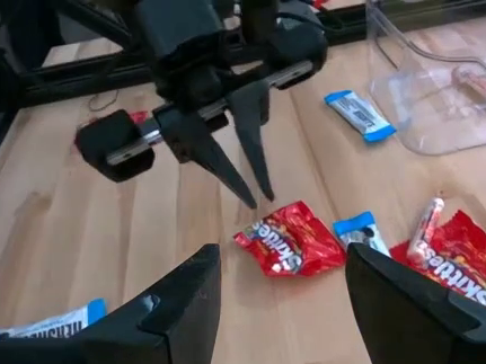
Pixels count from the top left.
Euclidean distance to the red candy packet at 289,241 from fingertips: 7.3 in.
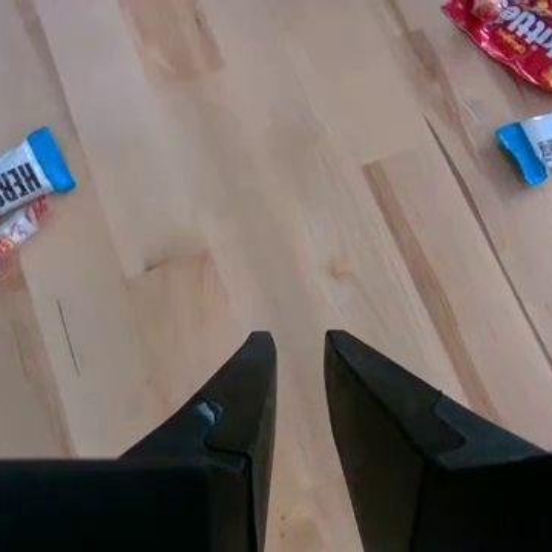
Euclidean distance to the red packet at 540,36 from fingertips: 10.0 in.
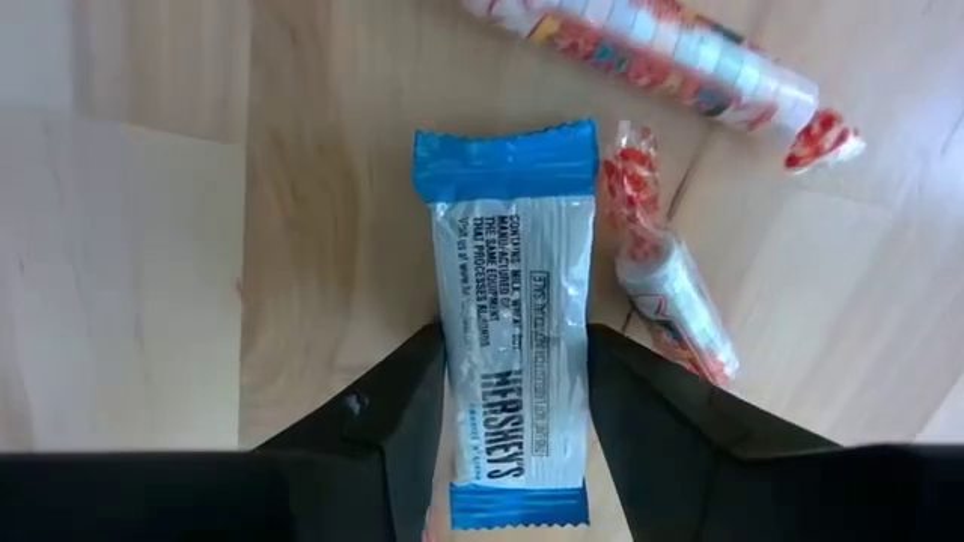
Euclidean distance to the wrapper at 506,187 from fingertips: 1.7 in.
